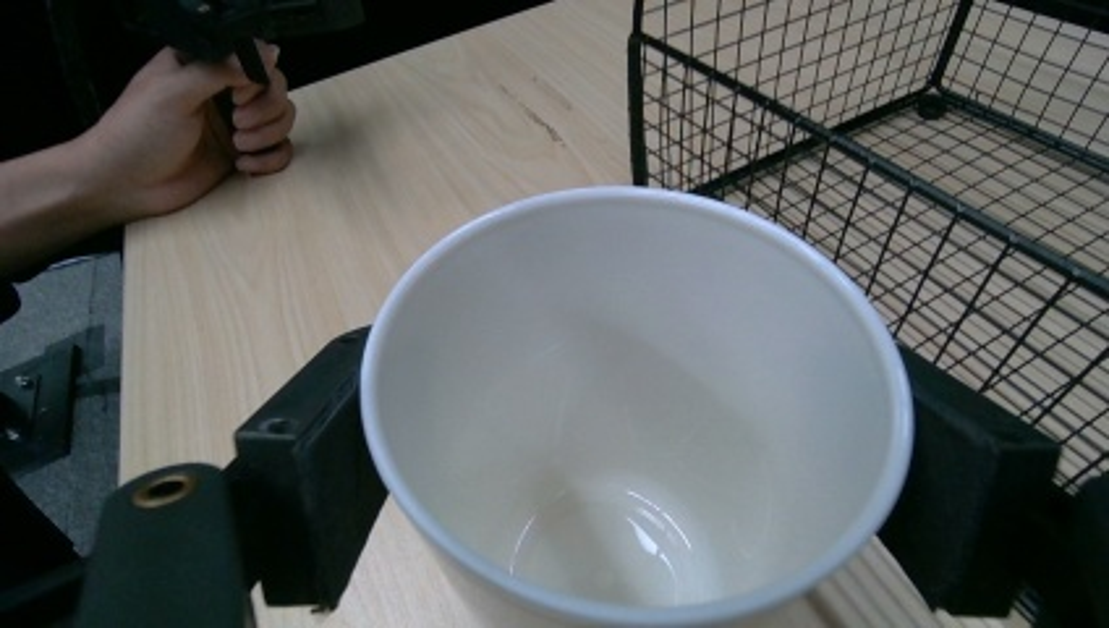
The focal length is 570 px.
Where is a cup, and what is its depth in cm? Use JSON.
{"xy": [634, 404], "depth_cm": 11.5}
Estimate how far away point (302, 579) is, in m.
0.063
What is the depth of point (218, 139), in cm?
36.0
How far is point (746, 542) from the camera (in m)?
0.097
